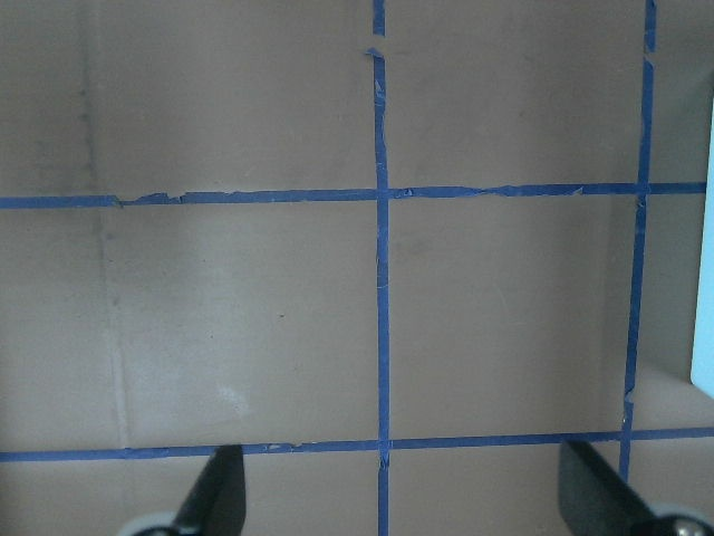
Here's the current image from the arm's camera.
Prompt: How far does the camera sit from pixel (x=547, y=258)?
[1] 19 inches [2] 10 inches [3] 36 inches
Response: 1

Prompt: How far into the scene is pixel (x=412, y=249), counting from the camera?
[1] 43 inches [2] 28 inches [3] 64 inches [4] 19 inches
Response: 4

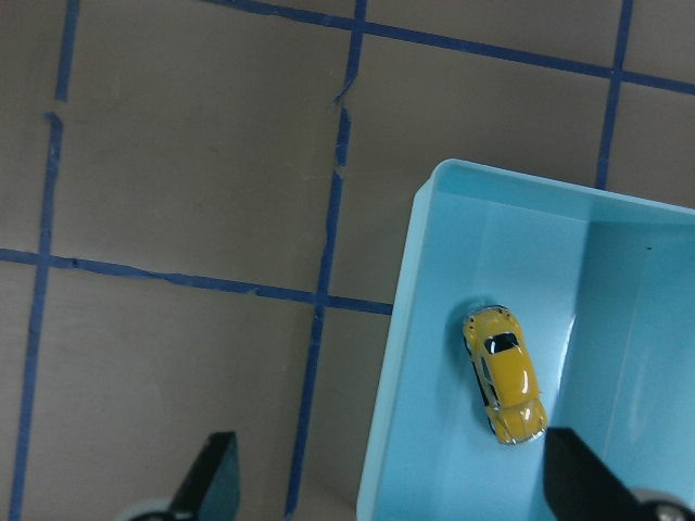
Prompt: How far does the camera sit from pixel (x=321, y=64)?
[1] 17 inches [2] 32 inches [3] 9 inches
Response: 1

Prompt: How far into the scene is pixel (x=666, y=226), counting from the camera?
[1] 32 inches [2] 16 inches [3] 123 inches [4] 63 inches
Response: 2

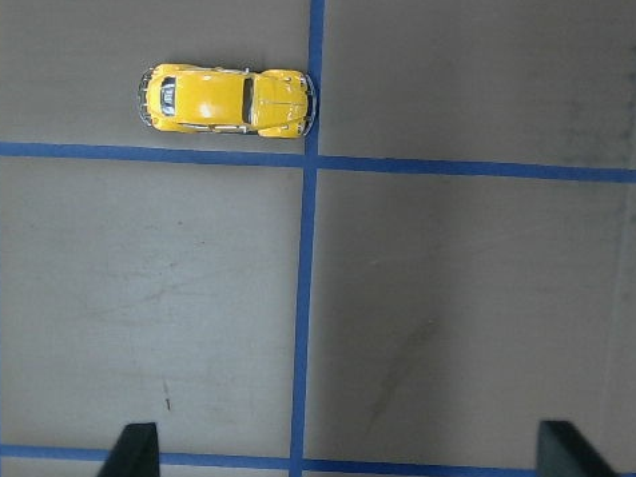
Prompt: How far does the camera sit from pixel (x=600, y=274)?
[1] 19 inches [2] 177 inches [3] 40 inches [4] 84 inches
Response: 1

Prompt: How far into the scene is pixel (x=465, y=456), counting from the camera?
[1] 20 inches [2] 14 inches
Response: 1

